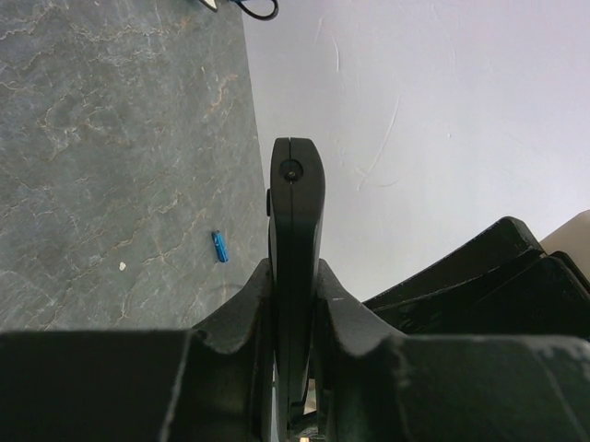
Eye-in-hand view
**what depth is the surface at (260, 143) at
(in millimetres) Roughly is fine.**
720 mm

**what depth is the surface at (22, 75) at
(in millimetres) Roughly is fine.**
198 mm

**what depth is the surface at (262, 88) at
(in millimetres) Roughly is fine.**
697 mm

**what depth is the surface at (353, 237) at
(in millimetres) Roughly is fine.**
769 mm

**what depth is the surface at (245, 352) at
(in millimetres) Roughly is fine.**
63 mm

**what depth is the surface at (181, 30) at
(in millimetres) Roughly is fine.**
396 mm

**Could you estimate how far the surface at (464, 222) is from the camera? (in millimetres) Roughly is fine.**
736 mm

